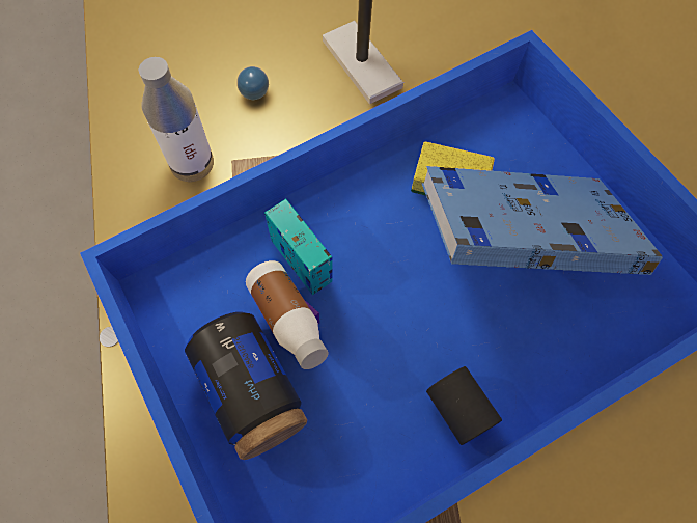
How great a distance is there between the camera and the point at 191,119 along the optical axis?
2.071 feet

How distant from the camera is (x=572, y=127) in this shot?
735 millimetres

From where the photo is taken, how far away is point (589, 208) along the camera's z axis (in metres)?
0.646

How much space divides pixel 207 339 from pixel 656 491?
46.9 cm

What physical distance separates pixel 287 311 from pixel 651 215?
1.440ft

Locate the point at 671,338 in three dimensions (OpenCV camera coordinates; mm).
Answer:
(350, 84, 655)

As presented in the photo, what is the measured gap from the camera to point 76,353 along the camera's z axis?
1.534 meters

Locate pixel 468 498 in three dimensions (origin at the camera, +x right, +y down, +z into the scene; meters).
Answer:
(0.119, 0.237, 0.587)

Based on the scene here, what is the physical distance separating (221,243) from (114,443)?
253mm

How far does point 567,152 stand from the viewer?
0.748 m

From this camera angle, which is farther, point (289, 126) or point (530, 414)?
point (289, 126)

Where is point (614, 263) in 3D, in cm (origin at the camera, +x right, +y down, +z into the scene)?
(26.2, 0.2, 59.3)

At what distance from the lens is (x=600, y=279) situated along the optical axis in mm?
681

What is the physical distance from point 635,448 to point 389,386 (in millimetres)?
255

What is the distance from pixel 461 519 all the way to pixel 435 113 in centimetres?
47.5

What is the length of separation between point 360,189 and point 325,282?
13.7cm

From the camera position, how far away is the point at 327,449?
1.960 feet

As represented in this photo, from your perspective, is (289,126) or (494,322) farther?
(289,126)

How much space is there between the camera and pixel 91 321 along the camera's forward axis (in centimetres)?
157.2

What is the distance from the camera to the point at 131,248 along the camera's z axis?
62.2 cm
